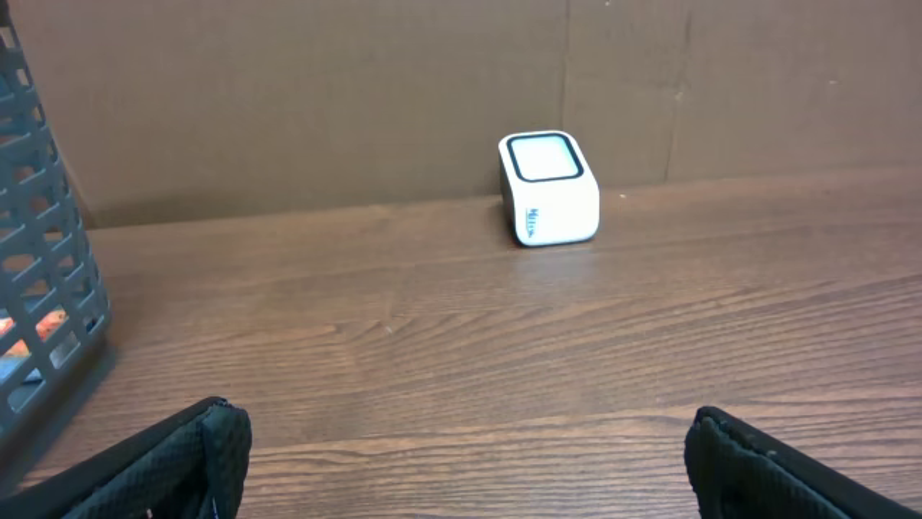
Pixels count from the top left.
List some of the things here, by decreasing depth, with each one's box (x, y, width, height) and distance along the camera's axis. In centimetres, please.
1. white cube device: [498, 131, 101, 116], 47.5 cm
2. gray plastic basket: [0, 1, 109, 492], 31.1 cm

